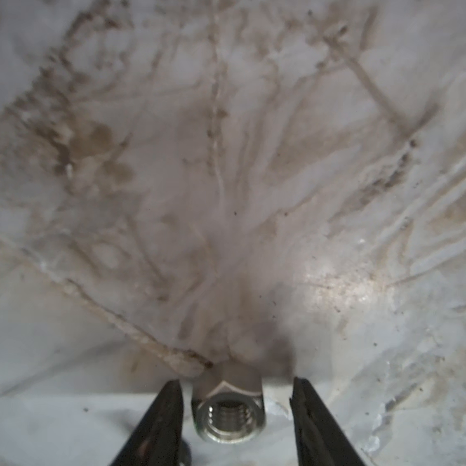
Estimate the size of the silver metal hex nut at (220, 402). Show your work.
True size: about 2.4 cm
Endpoints: (191, 406), (263, 398)
Size in the image = sqrt((263 - 191)^2 + (406 - 398)^2) = 72 px
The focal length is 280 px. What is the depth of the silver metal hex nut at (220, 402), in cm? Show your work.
Depth = focal length * true size / size in the image = 280 * 2.4 / 72 = 9.3 cm
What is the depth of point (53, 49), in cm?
6.6
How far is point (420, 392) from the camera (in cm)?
10.7
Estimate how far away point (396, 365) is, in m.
0.102
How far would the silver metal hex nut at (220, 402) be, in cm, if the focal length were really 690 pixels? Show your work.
Depth = focal length * true size / size in the image = 690 * 2.4 / 72 = 23.0 cm
